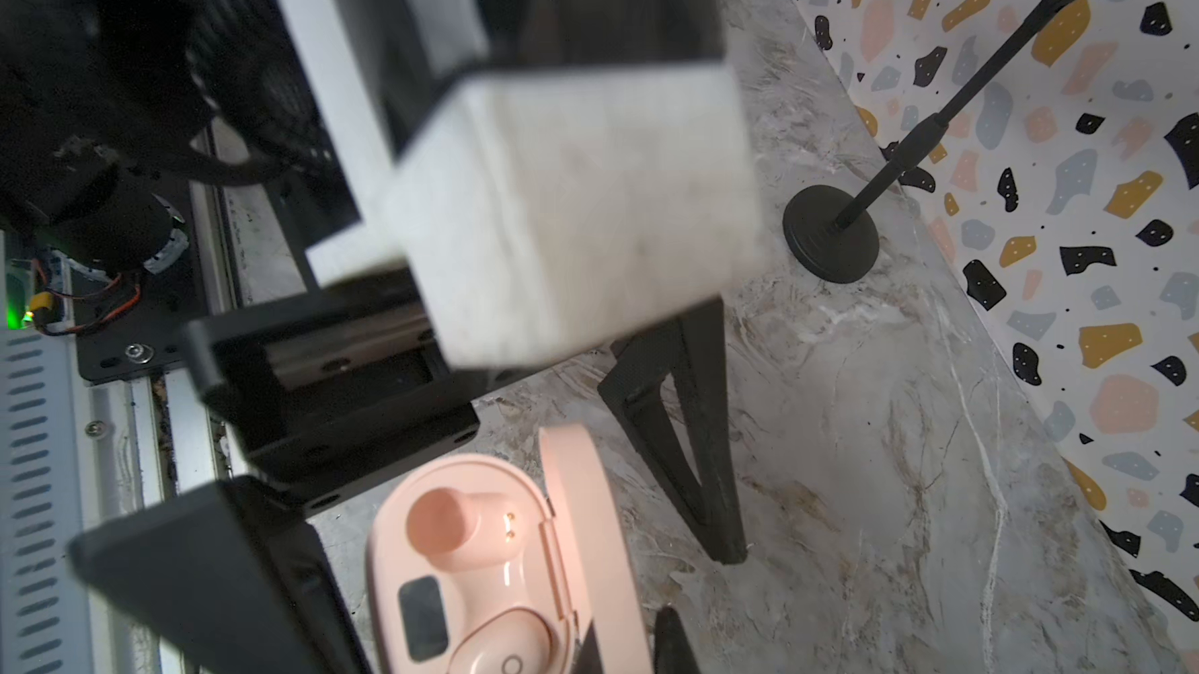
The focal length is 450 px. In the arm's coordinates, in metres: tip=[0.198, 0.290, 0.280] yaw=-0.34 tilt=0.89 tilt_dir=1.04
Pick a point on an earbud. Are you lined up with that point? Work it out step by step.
Earbud: at (499, 660)
Spot straight below the gripper: (631, 633)
Offset right in the image ≈ -0.026 m
Offset up in the image ≈ -0.004 m
Image right, in the arm's axes = (cos(yaw), sin(yaw)) = (cos(-0.34), sin(-0.34)) = (0.943, -0.333)
Image up, in the arm's axes = (-sin(yaw), cos(yaw)) = (0.333, 0.943)
Move = offset right × image right + offset up × image up = -0.026 × (0.943, -0.333) + (-0.004) × (0.333, 0.943) = (-0.026, 0.005) m
Target = tip + move = (0.198, 0.290) + (-0.026, 0.005) = (0.172, 0.295) m
Length of the move = √((-0.026)² + 0.005²) = 0.026 m
Lined up (within 0.02 m)? 0.026 ≥ 0.02, so no
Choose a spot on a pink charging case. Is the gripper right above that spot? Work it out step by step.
Pink charging case: at (477, 552)
Spot straight below the gripper: (631, 633)
Offset right in the image ≈ -0.034 m
Offset up in the image ≈ 0.016 m
Image right, in the arm's axes = (cos(yaw), sin(yaw)) = (cos(-0.34), sin(-0.34)) = (0.943, -0.333)
Image up, in the arm's axes = (-sin(yaw), cos(yaw)) = (0.333, 0.943)
Move = offset right × image right + offset up × image up = -0.034 × (0.943, -0.333) + 0.016 × (0.333, 0.943) = (-0.027, 0.026) m
Target = tip + move = (0.198, 0.290) + (-0.027, 0.026) = (0.171, 0.316) m
Length of the move = √((-0.027)² + 0.026²) = 0.037 m
Lined up (within 0.02 m)? 0.037 ≥ 0.02, so no
